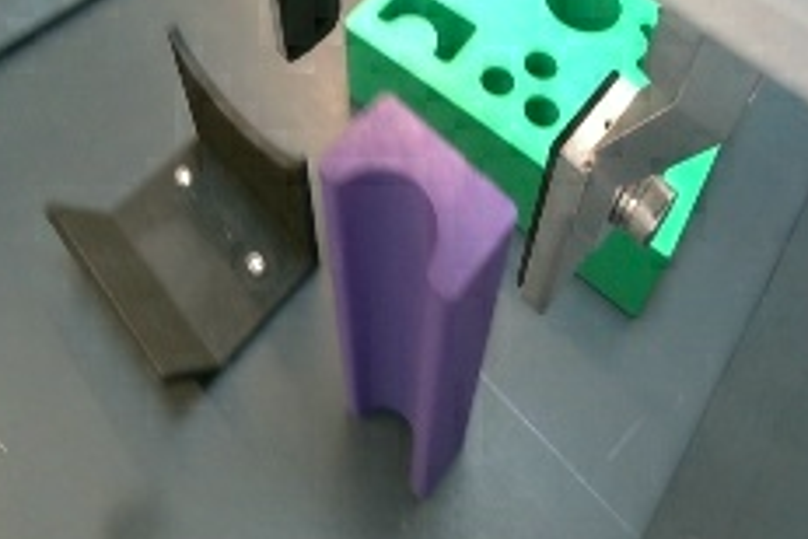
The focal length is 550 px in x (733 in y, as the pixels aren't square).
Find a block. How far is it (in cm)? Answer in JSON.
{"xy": [417, 239], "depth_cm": 19.3}
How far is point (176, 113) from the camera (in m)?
0.400
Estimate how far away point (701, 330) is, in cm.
32.3
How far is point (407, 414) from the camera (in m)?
0.292
